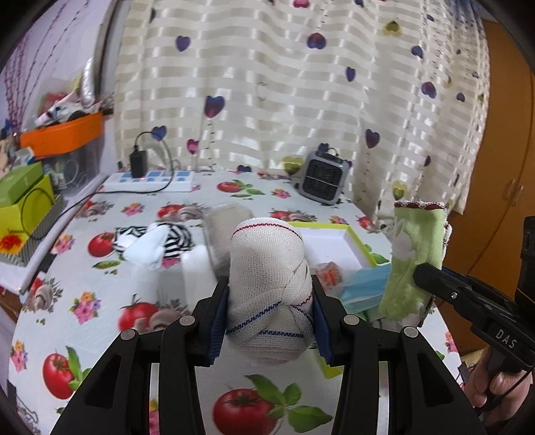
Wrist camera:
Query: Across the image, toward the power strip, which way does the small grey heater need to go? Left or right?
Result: Left
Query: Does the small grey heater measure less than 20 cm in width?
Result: Yes
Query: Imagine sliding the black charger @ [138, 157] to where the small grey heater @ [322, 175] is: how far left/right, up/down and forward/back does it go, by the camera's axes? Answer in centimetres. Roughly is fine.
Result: 47 cm to the right, 4 cm down, 10 cm forward
